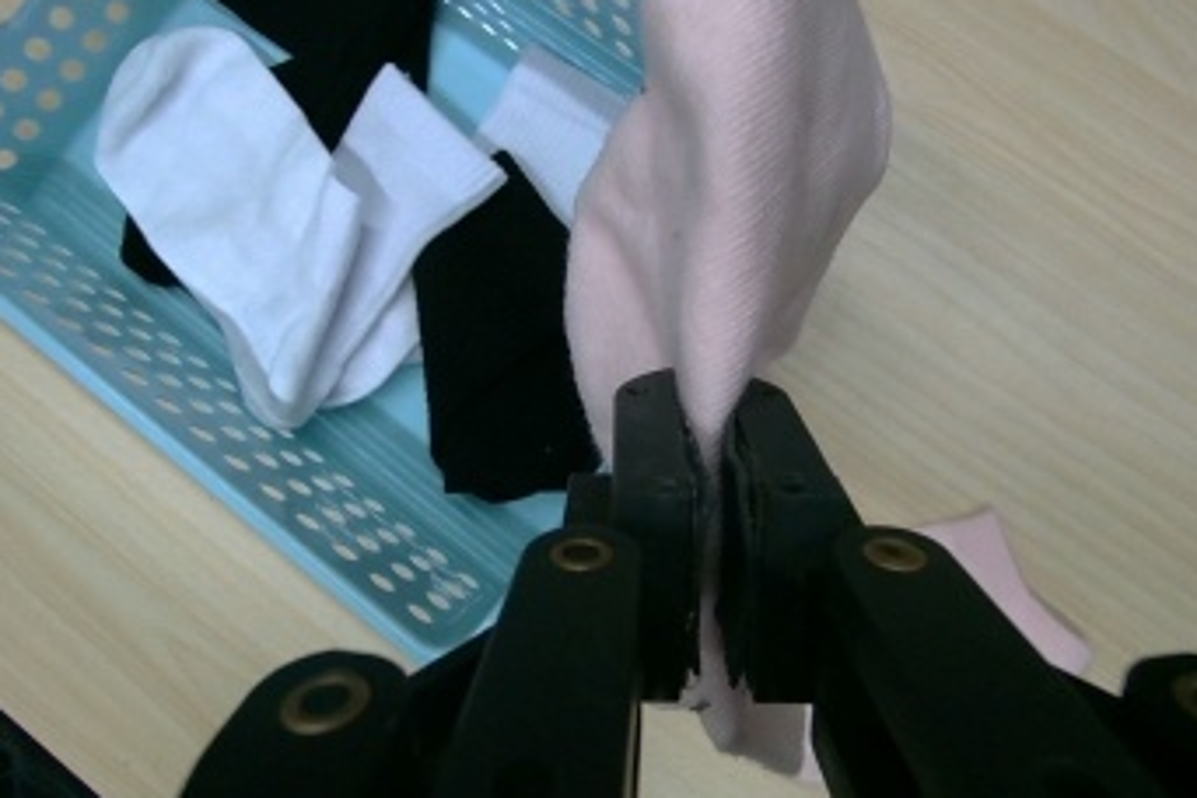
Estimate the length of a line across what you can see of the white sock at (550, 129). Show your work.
Actual size ≈ 4.5 cm
Endpoints: (526, 171), (582, 74)
Size in the image = sqrt((582 - 526)^2 + (171 - 74)^2) = 112 px
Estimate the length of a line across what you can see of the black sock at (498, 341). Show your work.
Actual size ≈ 10.9 cm
Endpoints: (479, 207), (520, 495)
Size in the image = sqrt((520 - 479)^2 + (495 - 207)^2) = 291 px
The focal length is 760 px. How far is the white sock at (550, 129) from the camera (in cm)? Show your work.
Distance = focal length * actual size / size in the image = 760 * 4.5 / 112 = 30.5 cm
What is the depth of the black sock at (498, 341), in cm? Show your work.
Distance = focal length * actual size / size in the image = 760 * 10.9 / 291 = 28.5 cm
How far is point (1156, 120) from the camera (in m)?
0.29
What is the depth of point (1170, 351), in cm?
28.8
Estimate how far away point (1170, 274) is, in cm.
29.0
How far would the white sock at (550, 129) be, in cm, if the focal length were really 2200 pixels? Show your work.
Distance = focal length * actual size / size in the image = 2200 * 4.5 / 112 = 88.4 cm
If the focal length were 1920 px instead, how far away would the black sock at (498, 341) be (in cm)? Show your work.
Distance = focal length * actual size / size in the image = 1920 * 10.9 / 291 = 71.9 cm
